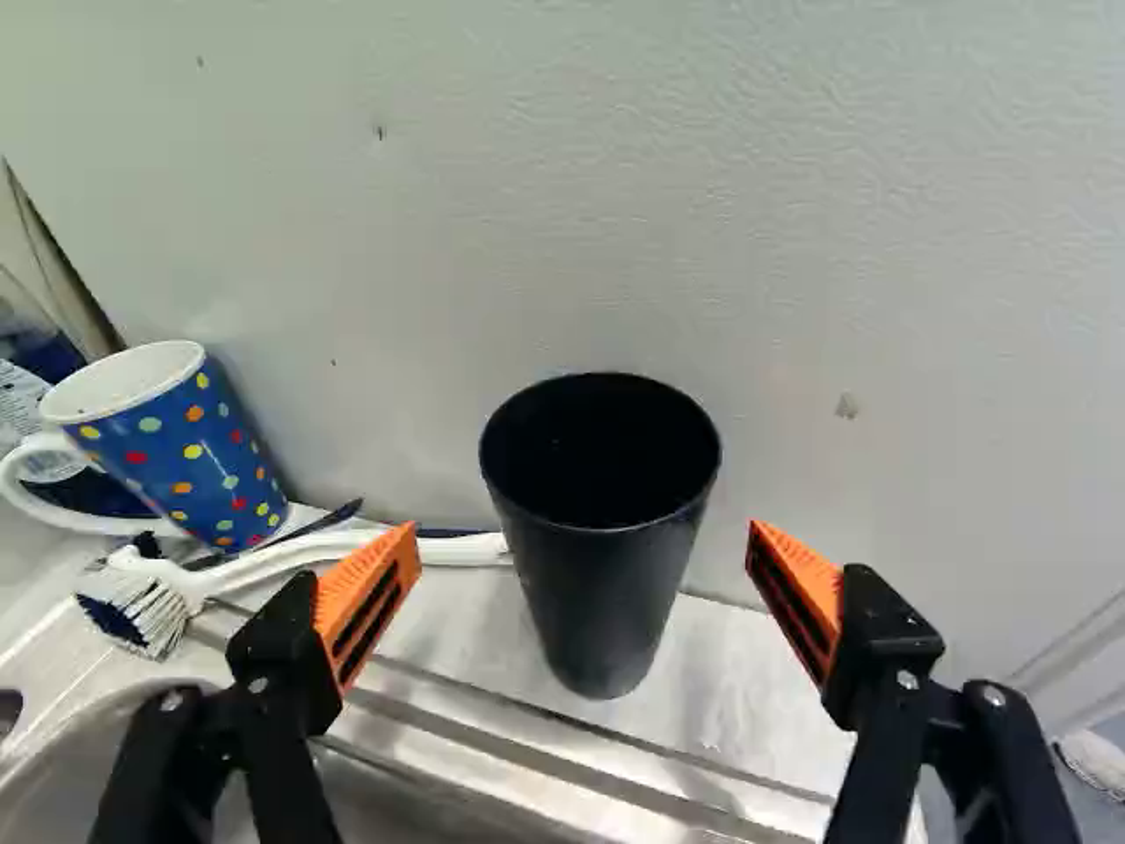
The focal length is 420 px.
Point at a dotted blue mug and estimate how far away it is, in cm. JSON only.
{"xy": [150, 414], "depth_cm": 23.6}
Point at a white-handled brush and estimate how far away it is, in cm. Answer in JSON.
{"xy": [137, 598], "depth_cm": 24.2}
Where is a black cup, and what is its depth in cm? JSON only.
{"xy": [600, 461], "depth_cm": 20.1}
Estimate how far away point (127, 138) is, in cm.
19.8
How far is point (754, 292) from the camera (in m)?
0.158
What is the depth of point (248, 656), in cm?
10.0
